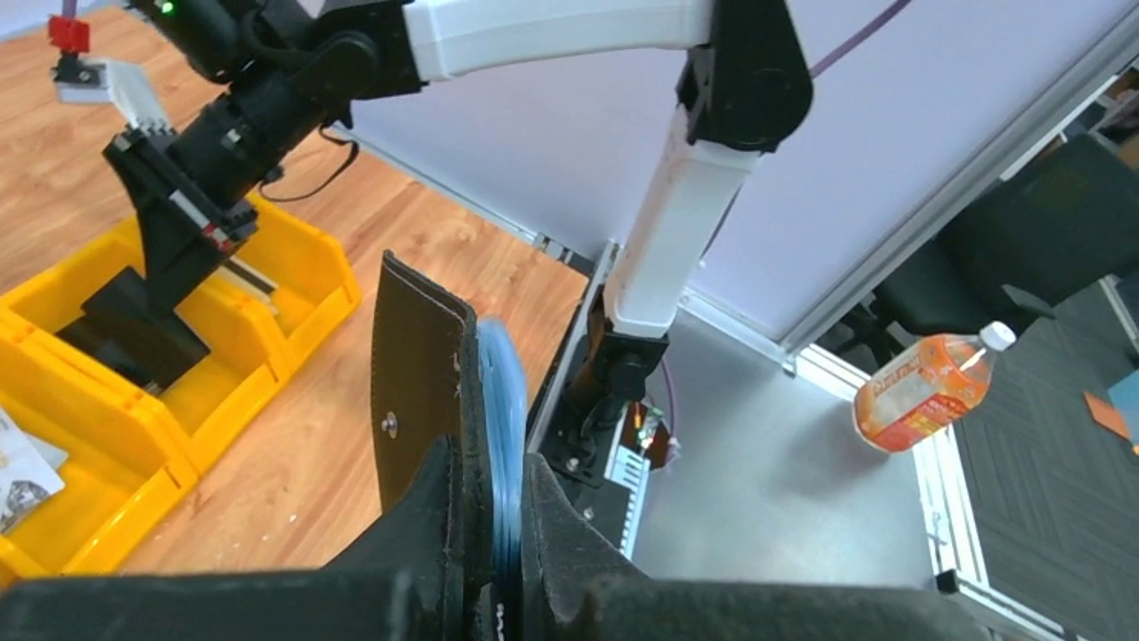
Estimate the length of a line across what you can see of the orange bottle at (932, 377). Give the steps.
Real span ≈ 9.8 cm
Opposite edges: (911, 348), (960, 416)
Span in pixels = √((960 − 911)² + (416 − 348)²) = 84 px
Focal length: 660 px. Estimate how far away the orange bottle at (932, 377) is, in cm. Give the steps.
Depth = focal length × real span / span in pixels = 660 × 9.8 / 84 = 77.0 cm
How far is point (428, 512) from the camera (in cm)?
10.0
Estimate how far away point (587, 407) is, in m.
0.669
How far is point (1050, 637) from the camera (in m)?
0.740
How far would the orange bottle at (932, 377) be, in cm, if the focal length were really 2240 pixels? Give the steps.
Depth = focal length × real span / span in pixels = 2240 × 9.8 / 84 = 261.3 cm
